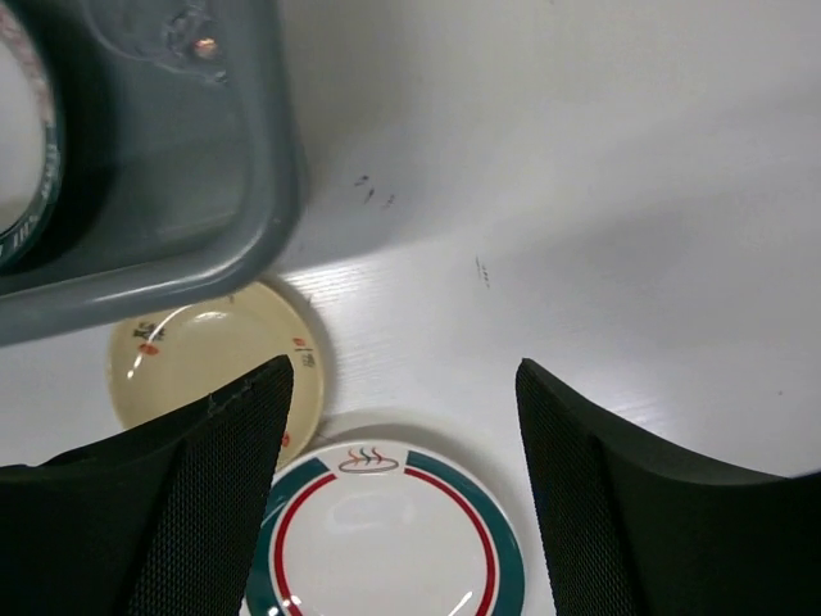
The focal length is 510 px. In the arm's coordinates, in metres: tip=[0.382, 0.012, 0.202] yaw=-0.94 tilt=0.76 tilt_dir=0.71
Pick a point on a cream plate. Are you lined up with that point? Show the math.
Cream plate: at (205, 352)
Spot straight below the gripper: (438, 301)
Offset right in the picture ≈ -0.162 m
Offset up in the picture ≈ -0.037 m
Picture right, in the arm's axes = (cos(yaw), sin(yaw)) = (cos(-0.94), sin(-0.94)) = (0.590, -0.808)
Picture up, in the arm's axes = (-sin(yaw), cos(yaw)) = (0.808, 0.590)
Move = offset right × picture right + offset up × picture up = -0.162 × (0.590, -0.808) + (-0.037) × (0.808, 0.590) = (-0.125, 0.109) m
Target = tip + move = (0.382, 0.012) + (-0.125, 0.109) = (0.257, 0.121) m
Length of the move = √((-0.125)² + 0.109²) = 0.166 m
Lined up (within 0.02 m)? 0.166 ≥ 0.02, so no
